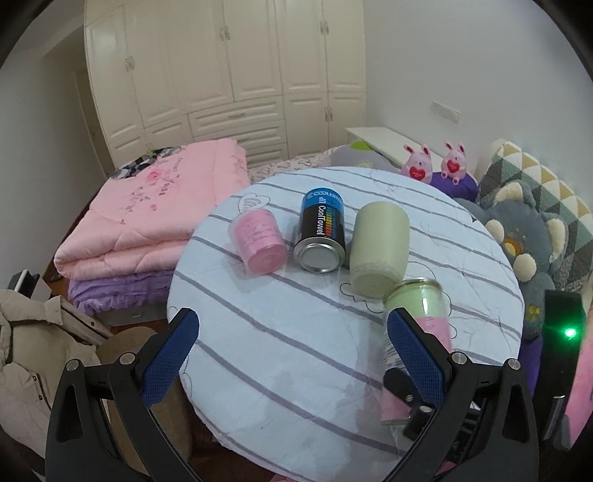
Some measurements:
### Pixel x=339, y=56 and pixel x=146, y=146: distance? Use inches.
Around 70.5 inches, point to point.

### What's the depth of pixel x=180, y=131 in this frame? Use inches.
That's 60.1 inches.

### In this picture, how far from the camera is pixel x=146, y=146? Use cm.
149.8 centimetres, roughly.

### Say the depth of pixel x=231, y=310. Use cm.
Pixel x=231, y=310 sits about 25.7 centimetres away.

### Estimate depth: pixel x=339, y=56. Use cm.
Approximately 140.6 centimetres.

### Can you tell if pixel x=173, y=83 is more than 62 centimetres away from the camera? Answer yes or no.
Yes.

